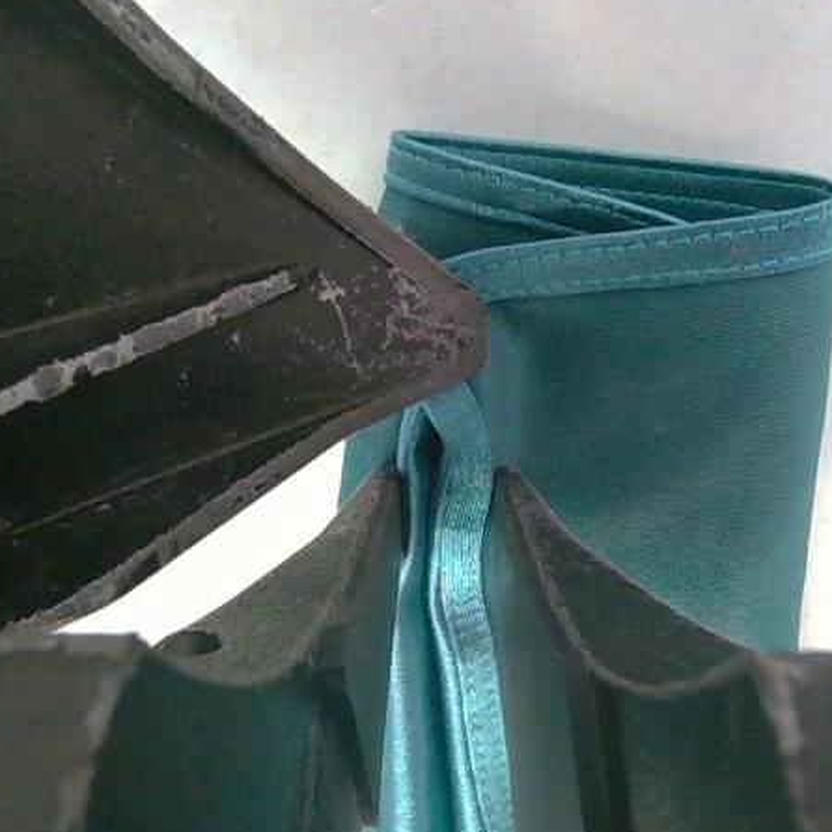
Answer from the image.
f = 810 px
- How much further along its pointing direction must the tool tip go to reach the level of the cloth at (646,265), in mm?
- It's 11 millimeters.
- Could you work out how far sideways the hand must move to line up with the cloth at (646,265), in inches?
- Estimate: 1.2 inches right.
